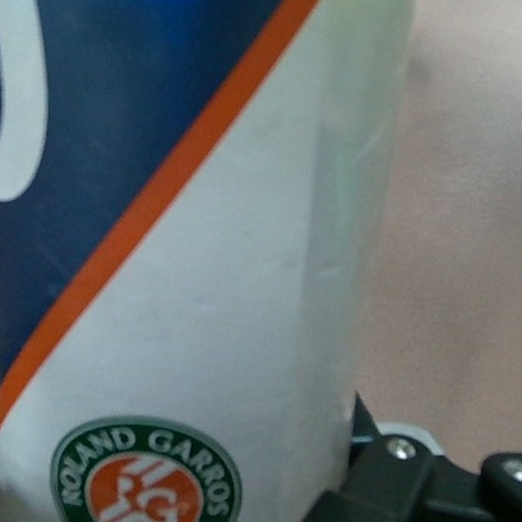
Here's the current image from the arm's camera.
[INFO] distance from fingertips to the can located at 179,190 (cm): 11
